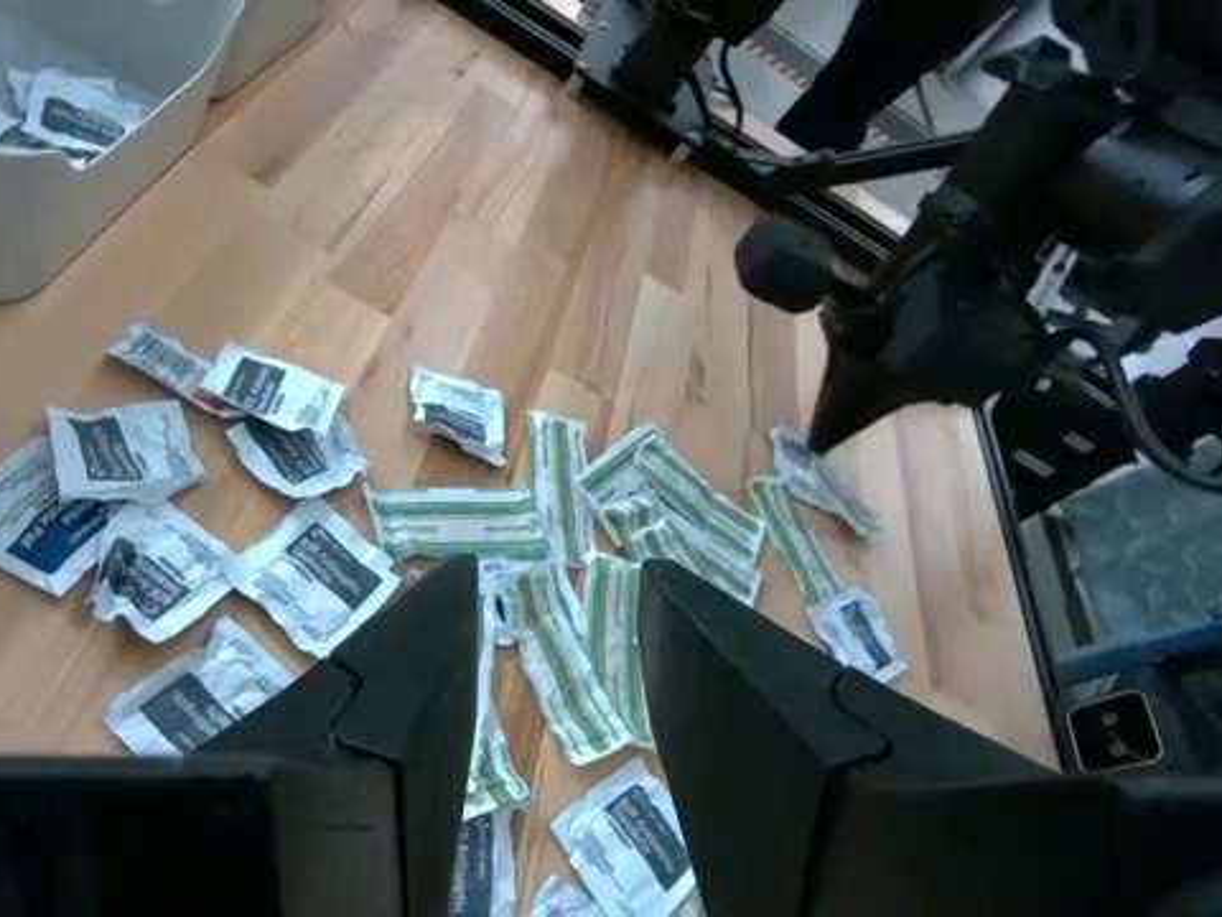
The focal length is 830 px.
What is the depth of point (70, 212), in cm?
32.1
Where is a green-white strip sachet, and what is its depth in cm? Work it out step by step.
Location: (581, 717)
Opposite edges: (524, 574), (600, 757)
Size in the image = sqrt((600 - 524)^2 + (757 - 574)^2) = 198 px
Physical size ≈ 8.3 cm
Distance from the camera = focal length * physical size / size in the image = 830 * 8.3 / 198 = 34.8 cm
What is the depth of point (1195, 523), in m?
2.195
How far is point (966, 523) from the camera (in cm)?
57.4
